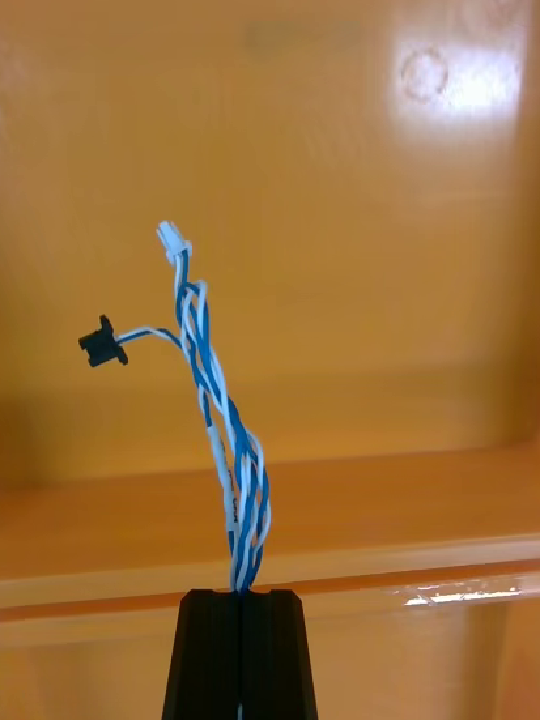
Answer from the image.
Determine whether the surface at <251, 395> is located at a distance greater than 0.6 metres from the camera. Write 1 for yes and 0 for no. -> 0
What's the depth to the surface at <115, 59> in m? -> 0.204
Looking at this photo, what's the depth of the surface at <35, 399> in m? -> 0.252
